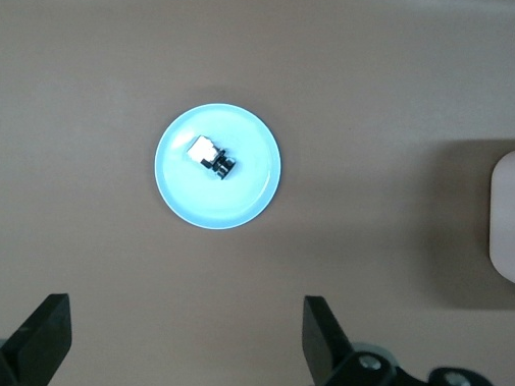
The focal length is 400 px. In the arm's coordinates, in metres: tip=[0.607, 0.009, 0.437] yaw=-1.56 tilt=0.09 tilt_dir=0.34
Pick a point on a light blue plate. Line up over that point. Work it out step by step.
Light blue plate: pixel (209, 202)
Spot straight below the gripper: (214, 208)
Error right in the image ≈ -0.007 m
Error up in the image ≈ 0.010 m
Image right, in the arm's axes = (cos(yaw), sin(yaw)) = (cos(-1.56), sin(-1.56)) = (0.011, -1.000)
Image up, in the arm's axes = (-sin(yaw), cos(yaw)) = (1.000, 0.011)
Move = error right · image right + error up · image up = -0.007 · (0.011, -1.000) + 0.010 · (1.000, 0.011) = (0.010, 0.007) m
Goal = tip + move = (0.607, 0.009) + (0.010, 0.007) = (0.617, 0.016) m
Length of the move = √(0.010² + 0.007²) = 0.012 m
Lined up to begin with (within 0.02 m)? 0.012 < 0.02, so yes
